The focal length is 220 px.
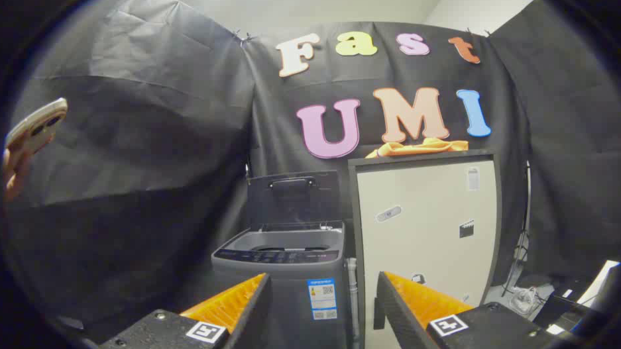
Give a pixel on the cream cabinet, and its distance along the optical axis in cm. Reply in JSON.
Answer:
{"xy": [427, 234], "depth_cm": 40.0}

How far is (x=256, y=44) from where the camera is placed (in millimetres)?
1049

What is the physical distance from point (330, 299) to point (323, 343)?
199 mm

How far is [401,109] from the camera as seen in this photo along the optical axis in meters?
0.87

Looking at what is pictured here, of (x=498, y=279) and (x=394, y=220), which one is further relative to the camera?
(x=498, y=279)

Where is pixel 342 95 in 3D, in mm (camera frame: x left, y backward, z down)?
(-142, -949, -425)

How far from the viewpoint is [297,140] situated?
103.2 centimetres

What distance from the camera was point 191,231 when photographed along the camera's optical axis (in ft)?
2.08

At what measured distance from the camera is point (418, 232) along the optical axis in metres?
0.40

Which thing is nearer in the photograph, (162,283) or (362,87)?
(162,283)

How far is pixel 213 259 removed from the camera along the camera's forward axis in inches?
19.74

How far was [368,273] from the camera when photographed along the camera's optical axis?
424 mm

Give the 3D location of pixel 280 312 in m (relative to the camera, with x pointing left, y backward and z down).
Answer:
(0.084, -0.443, 0.401)

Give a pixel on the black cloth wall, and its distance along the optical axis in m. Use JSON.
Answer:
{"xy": [148, 141], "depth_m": 0.475}

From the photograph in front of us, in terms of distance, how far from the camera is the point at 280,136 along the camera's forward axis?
1.04m

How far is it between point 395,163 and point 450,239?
23.4cm

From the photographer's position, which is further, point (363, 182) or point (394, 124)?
point (394, 124)

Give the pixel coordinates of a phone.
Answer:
[37, 124]

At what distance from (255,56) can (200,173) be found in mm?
843

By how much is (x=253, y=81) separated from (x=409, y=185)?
96.8cm
